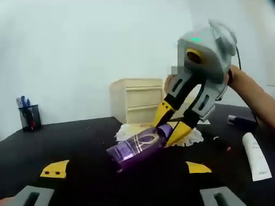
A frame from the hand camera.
camera-nearest of the point at (177, 115) and the black counter at pixel (83, 138): black counter at pixel (83, 138)
the point at (66, 148) observed depth (centimetres): 20.5
distant one of the small wooden drawer chest at pixel (139, 101), the frilly yellow cloth at pixel (133, 130): small wooden drawer chest
farther from viewpoint the point at (92, 40) vs the point at (96, 155): point at (92, 40)
viewer distance to the point at (38, 104) (centimetres): 38.4
